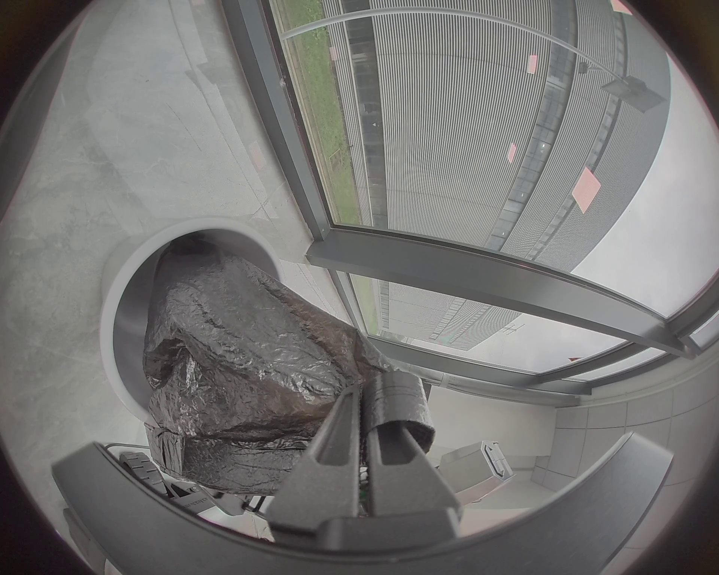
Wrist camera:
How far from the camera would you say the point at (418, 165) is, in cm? 42.5 centimeters.
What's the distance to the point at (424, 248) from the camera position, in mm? 617 millimeters.
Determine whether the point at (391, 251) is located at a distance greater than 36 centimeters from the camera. Yes.
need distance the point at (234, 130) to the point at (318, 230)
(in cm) 40.1 centimeters.
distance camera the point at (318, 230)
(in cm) 65.0 centimeters.
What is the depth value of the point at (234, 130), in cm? 28.9 centimeters.
